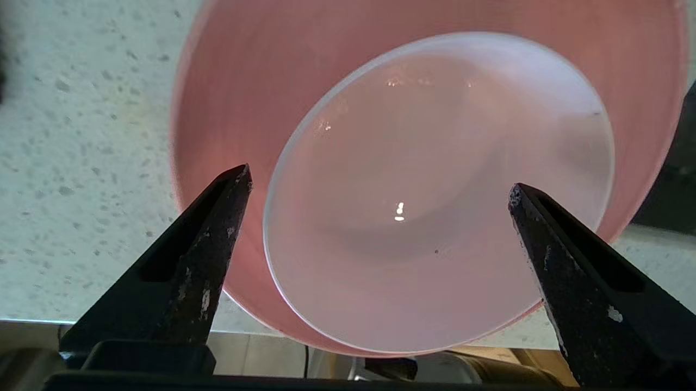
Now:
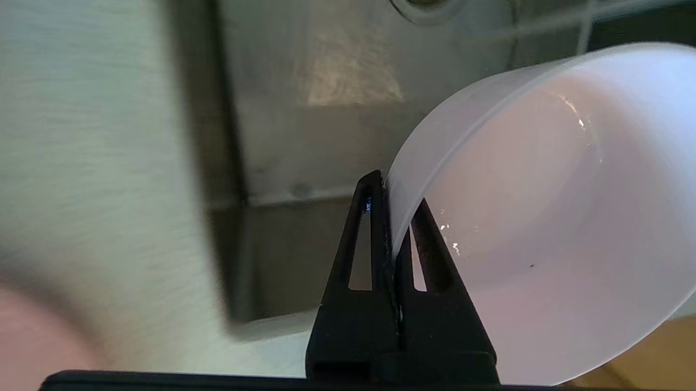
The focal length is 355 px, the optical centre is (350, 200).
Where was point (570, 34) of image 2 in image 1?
out of view
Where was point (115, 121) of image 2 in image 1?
out of view
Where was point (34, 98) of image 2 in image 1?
out of view
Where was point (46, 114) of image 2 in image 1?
out of view
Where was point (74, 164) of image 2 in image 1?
out of view
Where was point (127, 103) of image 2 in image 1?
out of view
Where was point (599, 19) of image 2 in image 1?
out of view
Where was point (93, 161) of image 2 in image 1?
out of view
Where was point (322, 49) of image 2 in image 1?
out of view
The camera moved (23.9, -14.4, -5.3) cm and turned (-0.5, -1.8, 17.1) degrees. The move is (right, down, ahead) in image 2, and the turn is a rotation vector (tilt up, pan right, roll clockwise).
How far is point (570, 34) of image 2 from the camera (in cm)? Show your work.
Match in image 1: out of view, so can't triangulate
Estimated depth ≈ 47.9 cm
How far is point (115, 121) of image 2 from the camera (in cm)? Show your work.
Match in image 1: out of view, so can't triangulate
Estimated depth ≈ 20.0 cm
